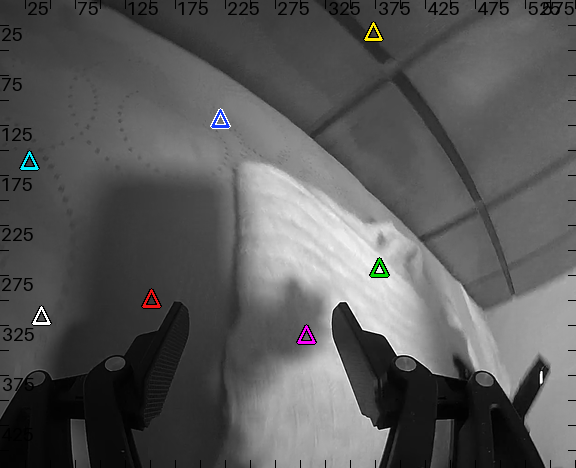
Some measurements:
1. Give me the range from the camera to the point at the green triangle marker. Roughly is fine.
11 in
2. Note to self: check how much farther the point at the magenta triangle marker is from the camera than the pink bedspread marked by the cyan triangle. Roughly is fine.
3 in
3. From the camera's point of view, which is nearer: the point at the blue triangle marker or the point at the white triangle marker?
the point at the white triangle marker
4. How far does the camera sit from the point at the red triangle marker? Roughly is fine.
5 in
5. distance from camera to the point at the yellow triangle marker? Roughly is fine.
11 in
